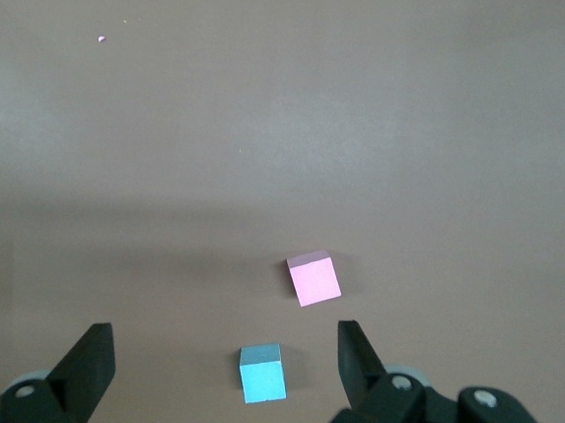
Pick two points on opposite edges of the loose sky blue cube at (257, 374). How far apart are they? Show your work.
Real span ≈ 6.2 cm
Edges: (241, 376), (283, 371)
Apparent span = √((283 − 241)² + (376 − 371)²) = 42 px
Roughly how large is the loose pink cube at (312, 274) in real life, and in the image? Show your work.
Real span ≈ 7.2 cm
Edges: (307, 254), (320, 301)
Apparent span = √((320 − 307)² + (301 − 254)²) = 49 px
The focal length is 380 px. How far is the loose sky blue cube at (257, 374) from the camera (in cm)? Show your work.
Depth = focal length × real span ÷ apparent span = 380 × 6.2 ÷ 42 = 56.1 cm
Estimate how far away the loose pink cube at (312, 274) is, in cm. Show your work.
Depth = focal length × real span ÷ apparent span = 380 × 7.2 ÷ 49 = 55.8 cm
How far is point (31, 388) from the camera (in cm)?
10.3
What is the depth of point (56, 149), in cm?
60.1
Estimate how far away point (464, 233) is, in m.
0.597
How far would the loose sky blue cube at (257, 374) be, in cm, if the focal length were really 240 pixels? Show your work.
Depth = focal length × real span ÷ apparent span = 240 × 6.2 ÷ 42 = 35.4 cm
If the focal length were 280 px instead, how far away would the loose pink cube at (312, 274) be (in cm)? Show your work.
Depth = focal length × real span ÷ apparent span = 280 × 7.2 ÷ 49 = 41.1 cm
